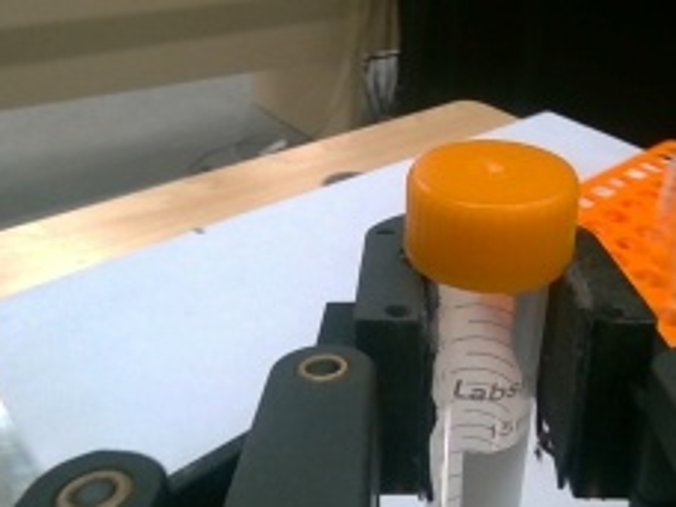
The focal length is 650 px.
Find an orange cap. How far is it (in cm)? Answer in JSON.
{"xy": [490, 188], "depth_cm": 8.4}
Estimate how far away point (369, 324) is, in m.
0.080
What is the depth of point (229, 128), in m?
2.179
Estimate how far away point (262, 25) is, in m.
1.683
